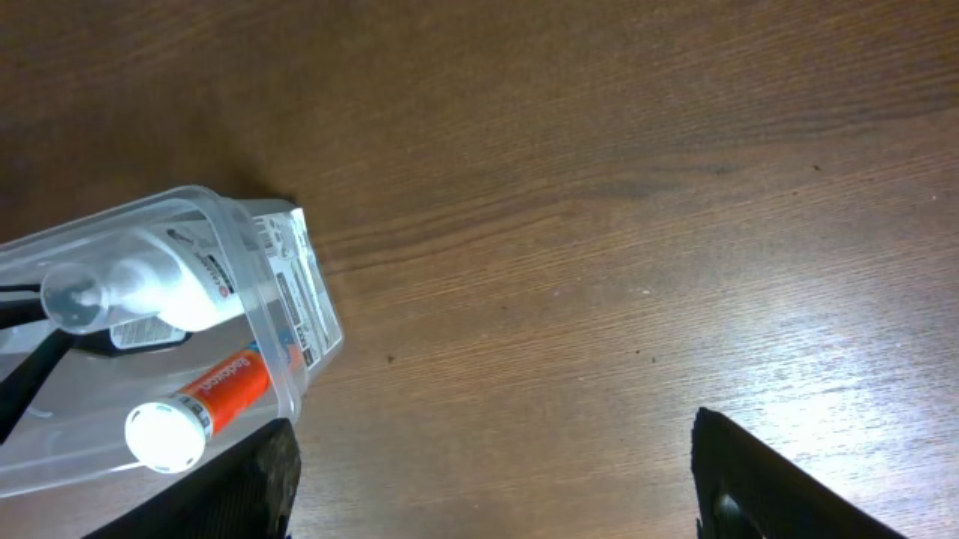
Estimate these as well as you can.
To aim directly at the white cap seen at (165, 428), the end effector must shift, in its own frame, down.
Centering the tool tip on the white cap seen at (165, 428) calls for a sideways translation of 5.1 inches to the left.
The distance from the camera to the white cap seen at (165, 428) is 7.9 inches.
